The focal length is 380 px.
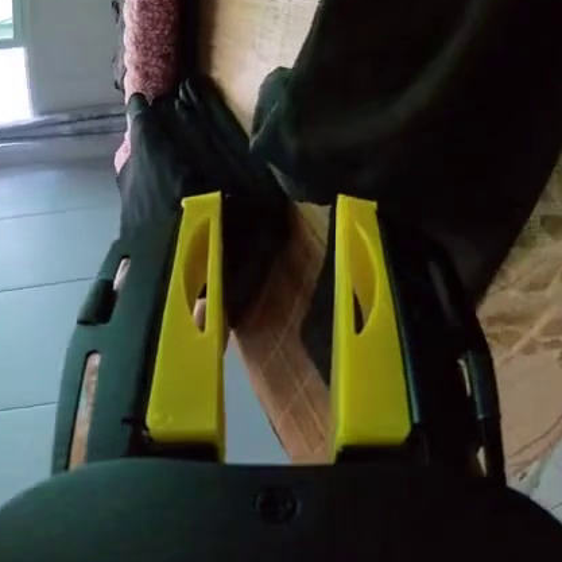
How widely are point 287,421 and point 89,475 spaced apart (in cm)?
48.6

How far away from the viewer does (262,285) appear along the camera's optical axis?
0.51 m

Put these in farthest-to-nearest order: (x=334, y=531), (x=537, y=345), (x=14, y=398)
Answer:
(x=14, y=398) > (x=537, y=345) > (x=334, y=531)

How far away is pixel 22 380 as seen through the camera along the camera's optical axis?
1.12 meters

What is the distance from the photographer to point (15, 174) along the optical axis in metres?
2.09

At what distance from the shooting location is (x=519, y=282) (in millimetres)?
206

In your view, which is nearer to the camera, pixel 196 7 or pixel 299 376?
pixel 299 376

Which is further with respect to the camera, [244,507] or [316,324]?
[316,324]

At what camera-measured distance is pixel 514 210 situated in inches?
7.06

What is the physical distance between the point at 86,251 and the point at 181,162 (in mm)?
1499

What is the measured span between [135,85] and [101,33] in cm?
183.3

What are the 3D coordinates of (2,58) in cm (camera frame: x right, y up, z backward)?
(-181.9, 133.8, -175.1)

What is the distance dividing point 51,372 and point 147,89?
1013 millimetres

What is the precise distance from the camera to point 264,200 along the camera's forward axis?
0.43m

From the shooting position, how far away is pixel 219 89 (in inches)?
23.28

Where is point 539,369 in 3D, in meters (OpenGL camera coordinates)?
(0.185, -0.071, -0.238)

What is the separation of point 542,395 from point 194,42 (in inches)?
31.48

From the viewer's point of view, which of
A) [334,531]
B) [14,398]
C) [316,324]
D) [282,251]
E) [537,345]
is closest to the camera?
[334,531]

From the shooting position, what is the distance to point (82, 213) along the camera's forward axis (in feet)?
6.27

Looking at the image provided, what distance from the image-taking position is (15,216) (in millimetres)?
1777

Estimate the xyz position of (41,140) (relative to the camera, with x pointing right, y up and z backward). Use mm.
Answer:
(-1628, 881, -2131)

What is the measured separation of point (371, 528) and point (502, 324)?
217 millimetres

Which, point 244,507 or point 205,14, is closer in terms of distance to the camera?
point 244,507
